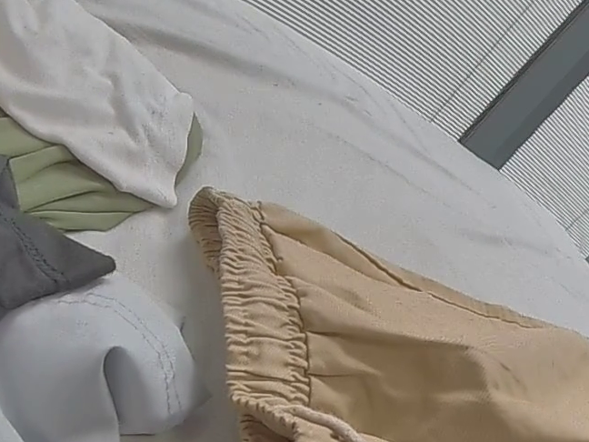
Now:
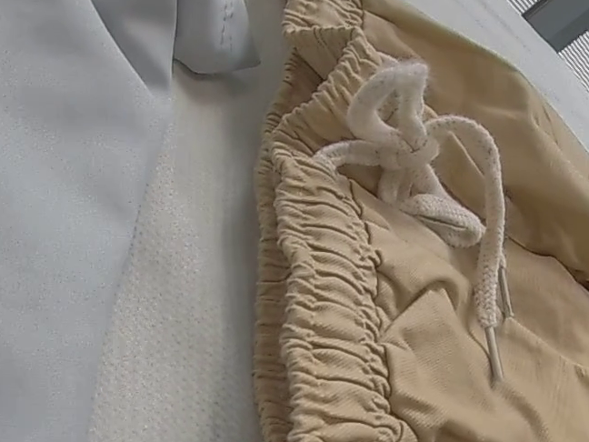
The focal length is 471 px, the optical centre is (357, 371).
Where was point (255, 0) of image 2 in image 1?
[197, 292]
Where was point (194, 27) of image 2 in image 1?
[136, 409]
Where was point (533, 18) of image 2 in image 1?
[472, 140]
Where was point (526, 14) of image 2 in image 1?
[465, 137]
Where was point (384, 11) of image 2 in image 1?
[326, 327]
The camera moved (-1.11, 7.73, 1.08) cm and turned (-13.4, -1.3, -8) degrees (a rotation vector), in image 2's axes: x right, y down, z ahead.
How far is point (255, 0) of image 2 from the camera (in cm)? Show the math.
Match in image 1: (197, 292)
Lens distortion: too large to triangulate
Estimated depth ≈ 17.9 cm
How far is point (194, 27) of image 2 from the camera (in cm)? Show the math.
Match in image 1: (136, 409)
Lens distortion: too large to triangulate
Estimated depth ≈ 11.9 cm
